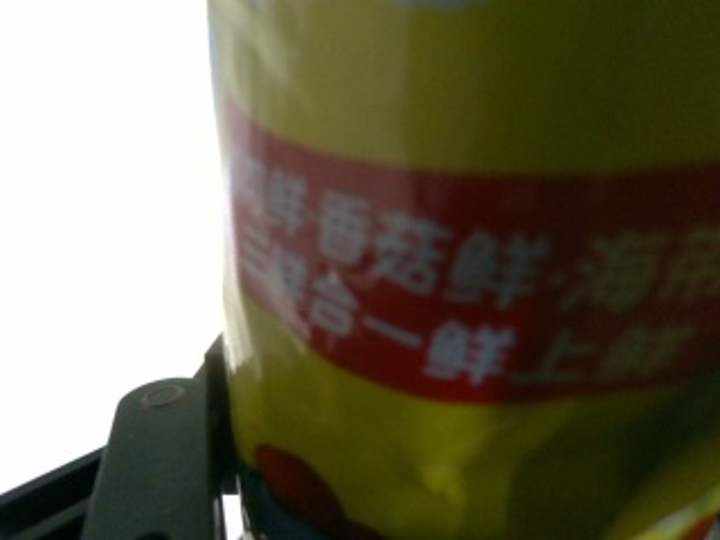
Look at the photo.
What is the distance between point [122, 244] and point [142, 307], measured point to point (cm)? 4.4 cm
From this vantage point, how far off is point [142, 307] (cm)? 27.3 cm
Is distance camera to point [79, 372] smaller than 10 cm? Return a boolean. false
